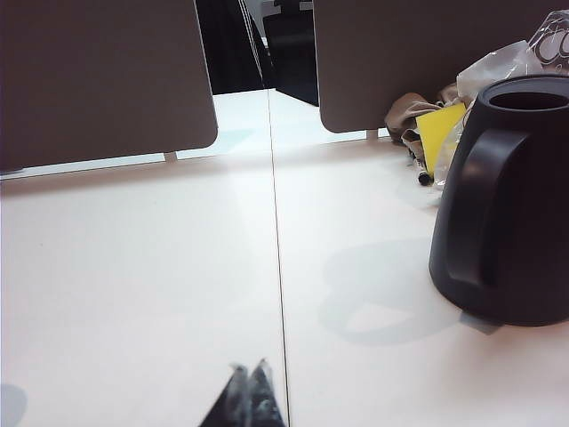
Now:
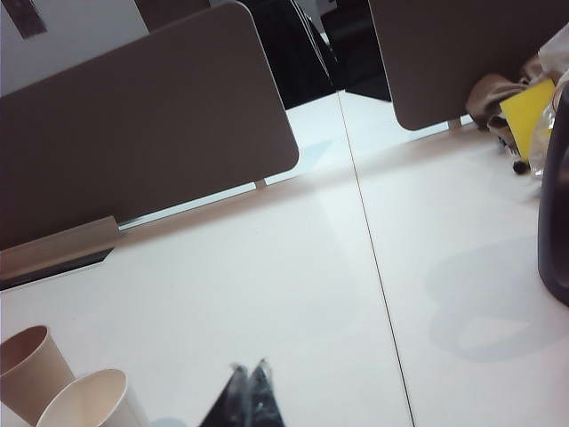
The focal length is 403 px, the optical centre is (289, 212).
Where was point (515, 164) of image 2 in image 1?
[420, 175]
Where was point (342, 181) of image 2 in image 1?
[258, 167]
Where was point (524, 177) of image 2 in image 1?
[427, 188]
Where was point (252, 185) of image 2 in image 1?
[162, 156]
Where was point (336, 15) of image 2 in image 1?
[278, 22]
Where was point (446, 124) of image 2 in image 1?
[365, 133]
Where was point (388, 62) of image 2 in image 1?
[321, 59]
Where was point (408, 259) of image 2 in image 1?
[310, 245]
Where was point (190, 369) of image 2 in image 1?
[45, 333]
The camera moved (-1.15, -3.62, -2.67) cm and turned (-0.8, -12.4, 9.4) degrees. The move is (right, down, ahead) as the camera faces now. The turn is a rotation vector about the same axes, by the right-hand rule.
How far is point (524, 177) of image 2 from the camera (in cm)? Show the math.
In image 1: (427, 188)
Lens distortion: small
Corrected for the turn = (427, 188) rotated by (0.8, 12.4, -9.4) degrees = (527, 147)
Parallax in y = 147 − 177 = -30 px
Pixels from centre = 147 − 212 = -65 px
Depth = (focal length × move down − pixels from centre × move ahead) ÷ parallax = (403 × (-3.62) − (-65) × (-2.67)) ÷ (-30) = (-1458.86 − 173.55) ÷ (-30) = -1632.41 ÷ (-30) = 54.4 cm
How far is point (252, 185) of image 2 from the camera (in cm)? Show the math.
In image 1: (162, 156)
Lens distortion: small
Corrected for the turn = (162, 156) rotated by (0.8, 12.4, -9.4) degrees = (245, 167)
Parallax in y = 167 − 185 = -18 px
Pixels from centre = 167 − 212 = -45 px
Depth = (focal length × move down − pixels from centre × move ahead) ÷ parallax = (403 × (-3.62) − (-45) × (-2.67)) ÷ (-18) = (-1458.86 − 120.15) ÷ (-18) = -1579.01 ÷ (-18) = 87.7 cm
